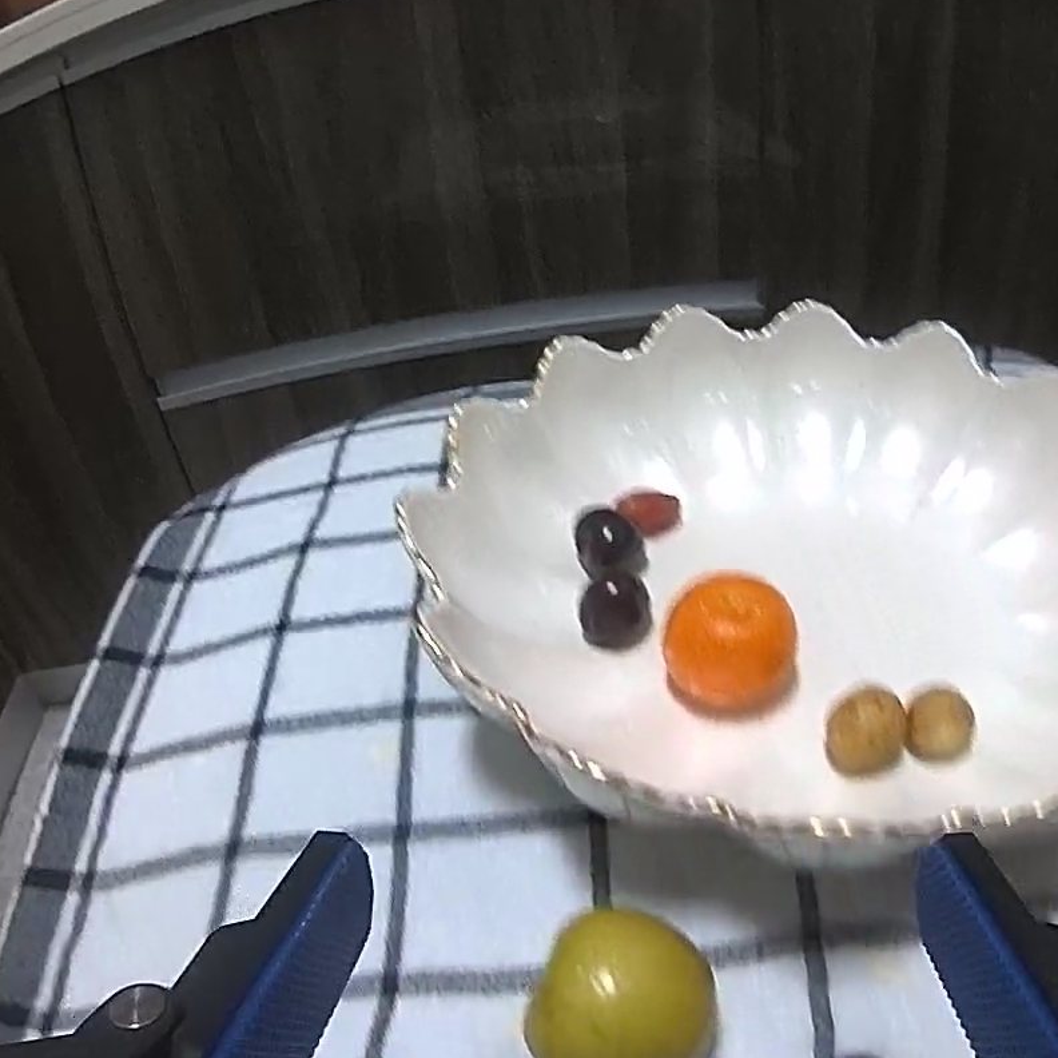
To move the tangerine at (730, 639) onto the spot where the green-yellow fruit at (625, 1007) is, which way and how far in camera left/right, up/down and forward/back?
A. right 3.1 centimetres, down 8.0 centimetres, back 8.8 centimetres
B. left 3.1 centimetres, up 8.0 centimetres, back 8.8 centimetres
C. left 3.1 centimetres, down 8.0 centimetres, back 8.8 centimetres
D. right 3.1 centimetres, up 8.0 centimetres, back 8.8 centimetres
C.

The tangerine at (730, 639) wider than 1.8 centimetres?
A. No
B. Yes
B.

